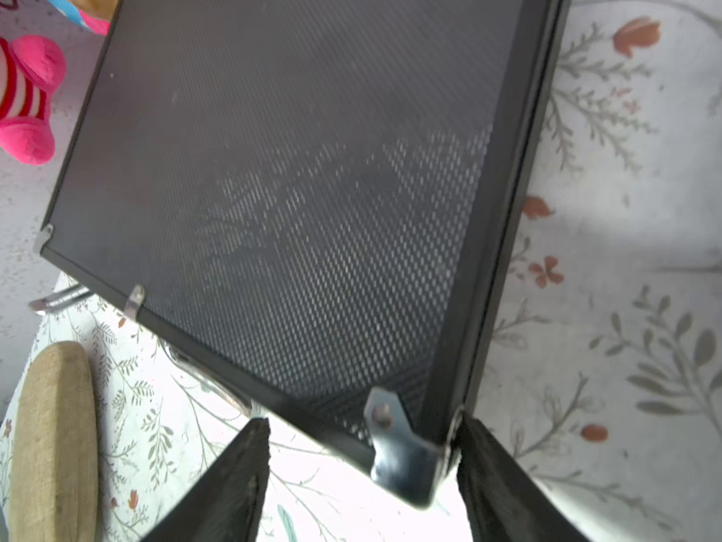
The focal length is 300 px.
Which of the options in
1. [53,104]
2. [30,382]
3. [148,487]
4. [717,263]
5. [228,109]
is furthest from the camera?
[53,104]

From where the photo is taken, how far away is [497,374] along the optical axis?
12.6cm

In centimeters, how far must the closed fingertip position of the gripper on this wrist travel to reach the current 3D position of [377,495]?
6.6

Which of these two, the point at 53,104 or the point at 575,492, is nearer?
the point at 575,492

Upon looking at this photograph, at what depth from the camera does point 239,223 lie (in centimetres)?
13.0

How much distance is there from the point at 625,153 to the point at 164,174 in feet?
0.695

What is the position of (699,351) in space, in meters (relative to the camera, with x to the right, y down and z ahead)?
(0.112, 0.025, 0.099)

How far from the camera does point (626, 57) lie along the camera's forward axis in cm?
12.1

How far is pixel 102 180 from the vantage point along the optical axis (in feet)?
0.620

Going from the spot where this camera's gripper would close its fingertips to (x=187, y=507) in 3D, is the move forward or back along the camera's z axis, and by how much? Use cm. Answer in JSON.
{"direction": "back", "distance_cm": 3.3}

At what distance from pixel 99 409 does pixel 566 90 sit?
38.7 cm

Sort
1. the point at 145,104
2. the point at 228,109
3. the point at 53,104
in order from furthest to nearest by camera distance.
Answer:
the point at 53,104, the point at 145,104, the point at 228,109

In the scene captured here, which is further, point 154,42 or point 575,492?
point 154,42

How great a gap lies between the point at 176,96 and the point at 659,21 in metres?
0.227

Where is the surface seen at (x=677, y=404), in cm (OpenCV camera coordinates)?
(10.5, 4.1, 10.0)

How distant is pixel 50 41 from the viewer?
28.3 cm

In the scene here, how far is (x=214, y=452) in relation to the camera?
0.633 ft

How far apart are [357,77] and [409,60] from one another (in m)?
0.020

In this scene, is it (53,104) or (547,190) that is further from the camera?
(53,104)

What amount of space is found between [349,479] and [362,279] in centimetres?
10.3

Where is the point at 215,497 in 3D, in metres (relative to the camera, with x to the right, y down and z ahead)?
(-0.031, 0.045, 0.066)

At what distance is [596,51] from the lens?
4.98 inches

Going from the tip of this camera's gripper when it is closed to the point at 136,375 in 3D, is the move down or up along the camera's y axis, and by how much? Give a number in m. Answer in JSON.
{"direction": "down", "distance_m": 0.029}

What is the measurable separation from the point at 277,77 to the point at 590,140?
0.135 m

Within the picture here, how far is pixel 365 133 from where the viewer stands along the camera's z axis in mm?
107

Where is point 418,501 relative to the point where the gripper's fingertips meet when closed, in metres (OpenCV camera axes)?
(0.015, 0.013, -0.007)

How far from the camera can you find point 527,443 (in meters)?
0.118
